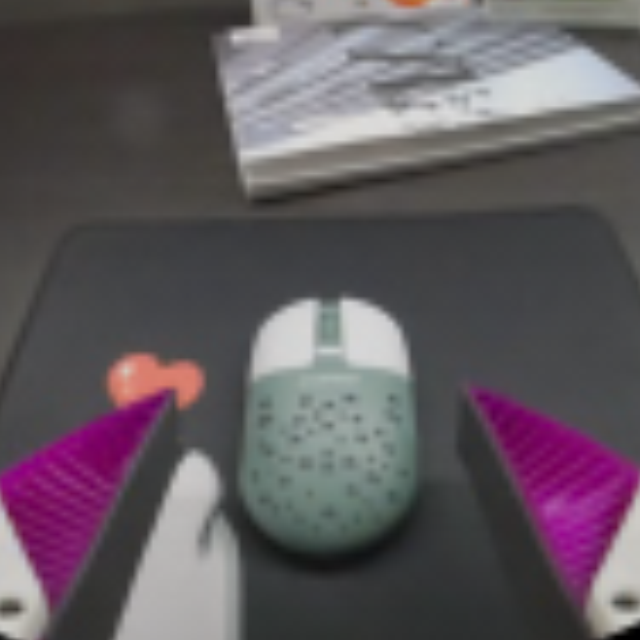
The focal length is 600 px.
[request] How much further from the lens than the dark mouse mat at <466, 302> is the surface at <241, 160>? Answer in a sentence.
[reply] The depth of the surface at <241, 160> minus the depth of the dark mouse mat at <466, 302> comes out to 2.3 inches.
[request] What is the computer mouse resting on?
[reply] The computer mouse is on a dark mouse mat.
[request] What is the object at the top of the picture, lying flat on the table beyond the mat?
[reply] a thick book or stack of paper
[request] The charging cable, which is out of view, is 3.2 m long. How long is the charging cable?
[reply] The charging cable is 3.2 m long.
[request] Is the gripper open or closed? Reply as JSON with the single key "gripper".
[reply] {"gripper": "open"}
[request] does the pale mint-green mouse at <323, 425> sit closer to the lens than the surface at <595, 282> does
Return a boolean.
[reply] true
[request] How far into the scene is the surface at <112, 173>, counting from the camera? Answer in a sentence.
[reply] In this image, the depth of the surface at <112, 173> is roughly 13.9 inches.
